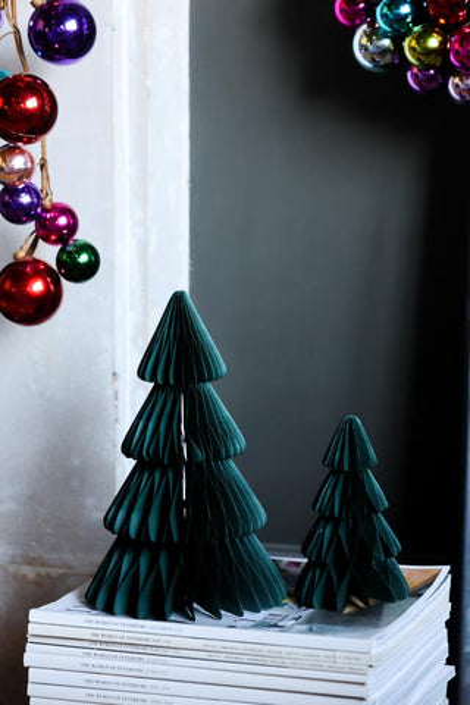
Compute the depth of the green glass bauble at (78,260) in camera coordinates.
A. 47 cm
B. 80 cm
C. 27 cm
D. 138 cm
D
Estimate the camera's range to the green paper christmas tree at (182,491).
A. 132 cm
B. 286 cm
A
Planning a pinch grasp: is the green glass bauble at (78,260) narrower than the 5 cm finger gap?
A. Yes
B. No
A
